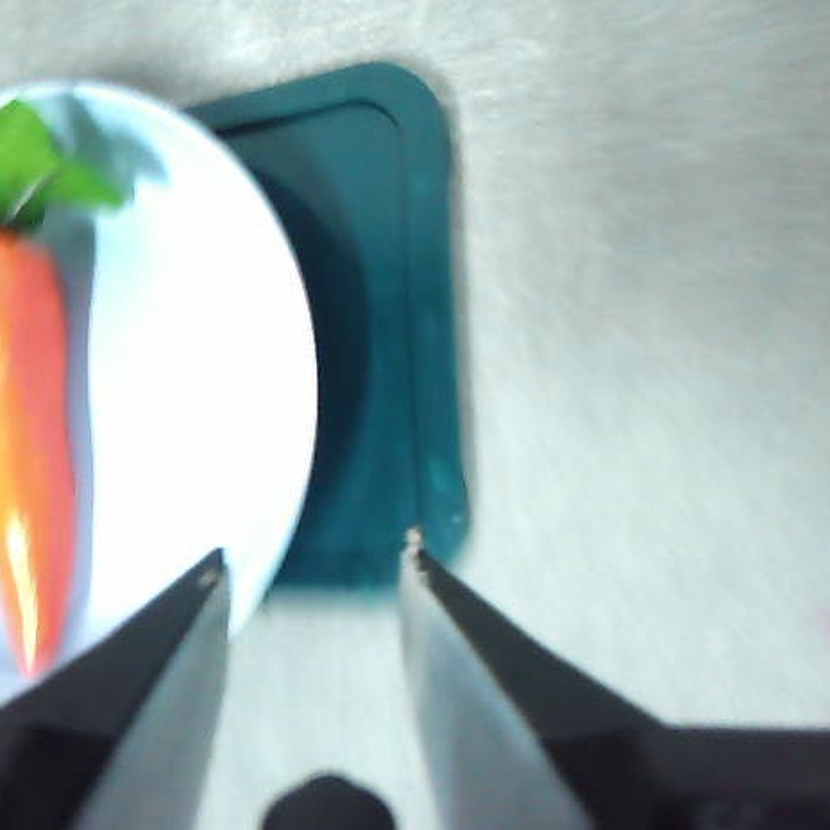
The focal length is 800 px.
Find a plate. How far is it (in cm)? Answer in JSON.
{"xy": [192, 387], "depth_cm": 25.4}
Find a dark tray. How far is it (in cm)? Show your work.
Pixel: (344, 147)
Opposite edges: (310, 77), (397, 551)
Apparent size = √((397 − 310)² + (551 − 77)²) = 482 px
True size ≈ 14.1 cm
Distance = focal length × true size ÷ apparent size = 800 × 14.1 ÷ 482 = 23.4 cm
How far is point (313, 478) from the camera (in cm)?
24.3
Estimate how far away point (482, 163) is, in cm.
22.5
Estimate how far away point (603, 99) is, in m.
0.213
